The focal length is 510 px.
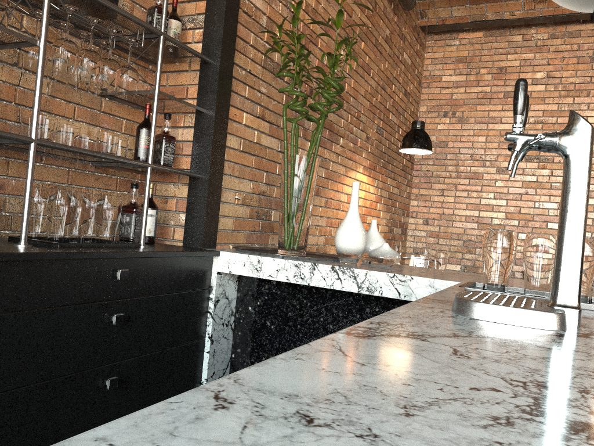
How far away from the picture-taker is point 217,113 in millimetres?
2551

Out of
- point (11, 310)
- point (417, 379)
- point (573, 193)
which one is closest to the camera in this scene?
point (417, 379)

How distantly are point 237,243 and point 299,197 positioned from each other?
47cm

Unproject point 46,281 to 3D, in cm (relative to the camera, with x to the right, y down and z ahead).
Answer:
(-81, 19, 167)

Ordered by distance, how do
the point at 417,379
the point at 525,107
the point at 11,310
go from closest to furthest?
the point at 417,379
the point at 525,107
the point at 11,310

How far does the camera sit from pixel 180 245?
258cm

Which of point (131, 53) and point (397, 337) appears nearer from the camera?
point (397, 337)

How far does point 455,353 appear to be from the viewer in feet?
2.40

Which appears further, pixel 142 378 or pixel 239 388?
pixel 142 378

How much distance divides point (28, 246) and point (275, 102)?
1.76 m

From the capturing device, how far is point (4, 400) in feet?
5.15

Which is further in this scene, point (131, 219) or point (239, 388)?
point (131, 219)

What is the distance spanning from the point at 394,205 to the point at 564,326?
4666 mm

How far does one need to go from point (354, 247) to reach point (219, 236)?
0.72 m

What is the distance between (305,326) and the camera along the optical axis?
8.15 ft

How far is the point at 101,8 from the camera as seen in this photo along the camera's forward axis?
6.62ft

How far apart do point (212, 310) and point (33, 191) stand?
970 millimetres

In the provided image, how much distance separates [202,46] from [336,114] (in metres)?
1.60

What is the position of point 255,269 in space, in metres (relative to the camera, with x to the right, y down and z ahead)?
(-0.19, 0.22, 2.39)

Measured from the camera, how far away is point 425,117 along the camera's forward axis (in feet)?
20.5

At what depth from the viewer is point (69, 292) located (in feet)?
5.75

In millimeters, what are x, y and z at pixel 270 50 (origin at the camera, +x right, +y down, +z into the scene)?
(-143, -930, 2781)

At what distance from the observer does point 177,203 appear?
8.66 ft
